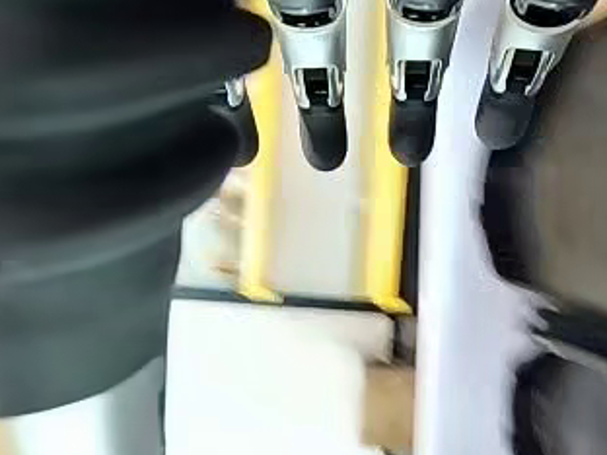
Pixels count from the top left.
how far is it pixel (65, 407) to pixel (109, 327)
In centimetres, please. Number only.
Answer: 1.2
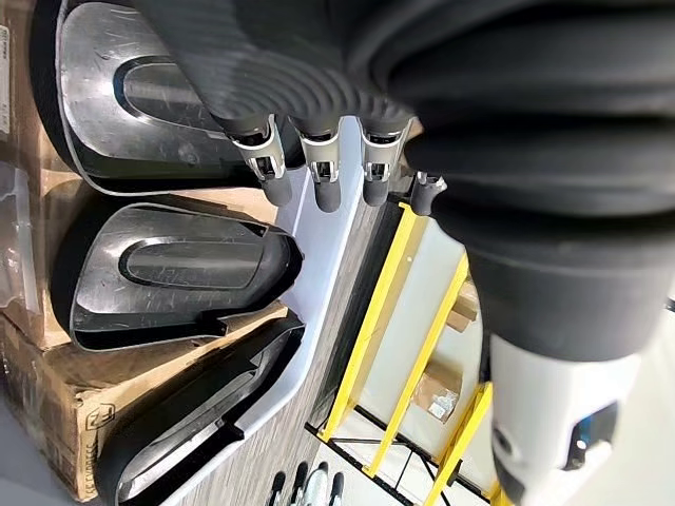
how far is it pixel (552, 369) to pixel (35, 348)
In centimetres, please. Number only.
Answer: 40.9
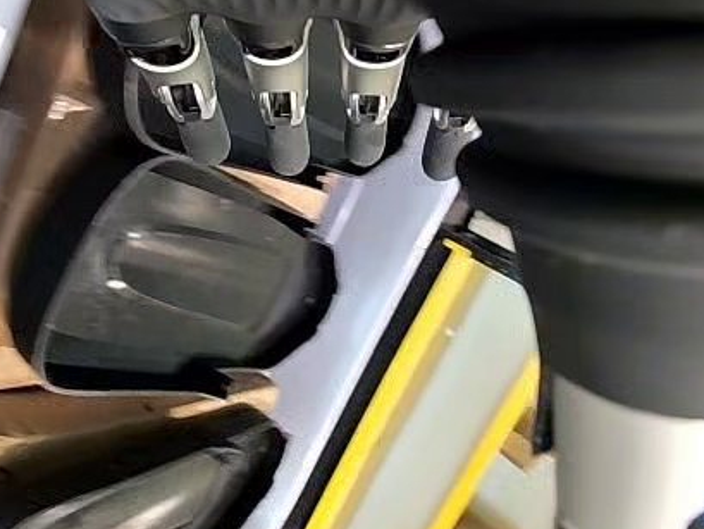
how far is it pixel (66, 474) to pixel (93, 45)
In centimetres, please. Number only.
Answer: 24.6
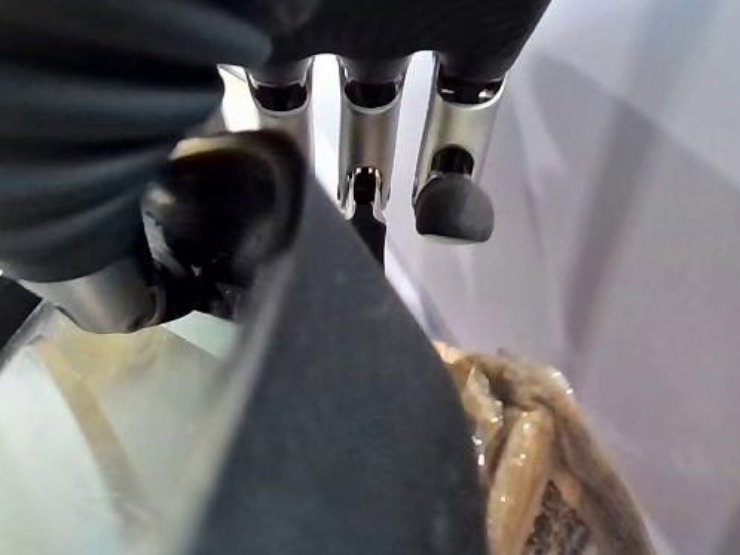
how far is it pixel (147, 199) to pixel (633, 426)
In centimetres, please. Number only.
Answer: 14.6
